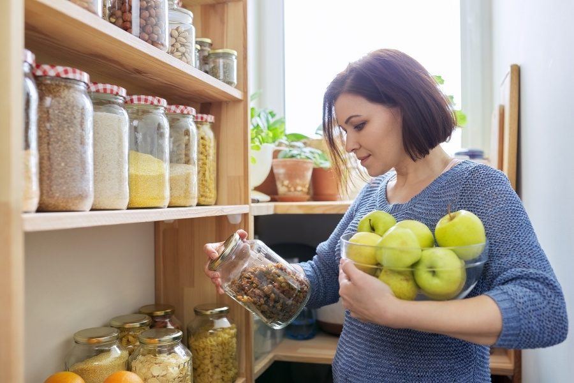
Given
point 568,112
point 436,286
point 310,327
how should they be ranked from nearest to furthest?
point 436,286, point 568,112, point 310,327

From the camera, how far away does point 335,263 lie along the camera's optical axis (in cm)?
121

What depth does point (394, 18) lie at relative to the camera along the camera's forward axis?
2096mm

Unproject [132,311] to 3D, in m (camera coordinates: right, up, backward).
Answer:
(-0.39, -0.30, -1.23)

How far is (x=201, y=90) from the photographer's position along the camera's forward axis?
43.8 inches

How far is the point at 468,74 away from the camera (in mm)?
1996

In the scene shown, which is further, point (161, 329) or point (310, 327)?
point (310, 327)

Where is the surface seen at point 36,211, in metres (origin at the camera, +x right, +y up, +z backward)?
(-0.33, -0.03, -0.65)

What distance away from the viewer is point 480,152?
5.41ft

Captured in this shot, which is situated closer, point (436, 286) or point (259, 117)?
point (436, 286)

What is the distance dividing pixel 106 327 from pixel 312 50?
1.59 meters

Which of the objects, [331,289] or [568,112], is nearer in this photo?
[568,112]

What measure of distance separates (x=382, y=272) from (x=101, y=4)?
602 mm

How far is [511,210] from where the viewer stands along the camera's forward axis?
2.73 feet

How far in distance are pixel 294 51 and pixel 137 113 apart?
4.68 feet

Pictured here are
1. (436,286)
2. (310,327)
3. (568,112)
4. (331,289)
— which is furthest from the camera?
(310,327)

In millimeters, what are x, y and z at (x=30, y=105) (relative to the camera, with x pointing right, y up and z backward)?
(-321, 108, -616)

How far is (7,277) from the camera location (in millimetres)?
565

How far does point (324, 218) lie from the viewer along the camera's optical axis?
2.01 meters

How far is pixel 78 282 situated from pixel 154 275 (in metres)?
0.29

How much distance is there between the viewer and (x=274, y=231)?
6.70 feet

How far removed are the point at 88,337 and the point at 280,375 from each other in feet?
3.46

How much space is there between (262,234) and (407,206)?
1064mm
